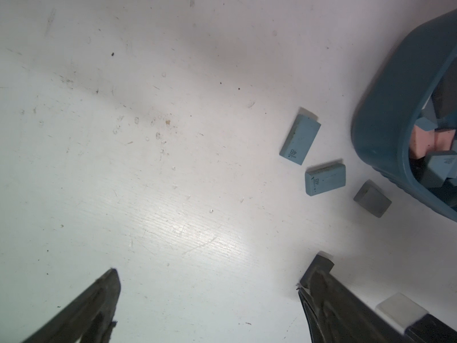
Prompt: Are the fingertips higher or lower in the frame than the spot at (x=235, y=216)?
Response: Lower

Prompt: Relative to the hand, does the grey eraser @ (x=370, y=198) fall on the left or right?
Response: Right

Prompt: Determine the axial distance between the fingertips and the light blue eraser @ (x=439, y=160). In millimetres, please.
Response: 138mm

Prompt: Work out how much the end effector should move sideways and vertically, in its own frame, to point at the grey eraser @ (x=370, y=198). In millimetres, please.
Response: Right: 189mm / down: 47mm

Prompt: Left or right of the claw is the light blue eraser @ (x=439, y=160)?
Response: Right

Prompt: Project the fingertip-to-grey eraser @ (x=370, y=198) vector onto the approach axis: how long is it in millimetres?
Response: 132mm

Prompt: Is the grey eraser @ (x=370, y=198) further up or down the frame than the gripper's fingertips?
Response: Up

